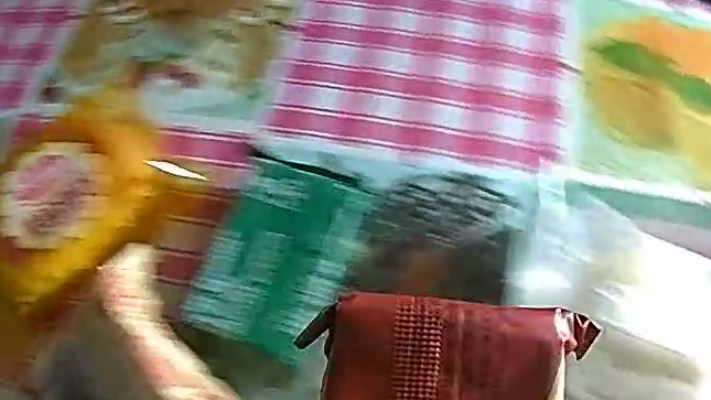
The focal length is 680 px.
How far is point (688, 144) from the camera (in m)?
0.283
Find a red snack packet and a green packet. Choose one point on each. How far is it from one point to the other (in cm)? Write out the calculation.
Red snack packet: at (439, 398), depth ~ 10.4 cm
Green packet: at (279, 253), depth ~ 22.1 cm
Offset across the image ~ 5.7 cm
Depth offset = 22.1 - 10.4 = 11.7 cm
Distance = sqrt(offset across the image**2 + depth offset**2) = sqrt(5.7**2 + 11.7**2) = 13.0 cm
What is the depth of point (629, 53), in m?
0.303
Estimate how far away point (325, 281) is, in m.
0.221
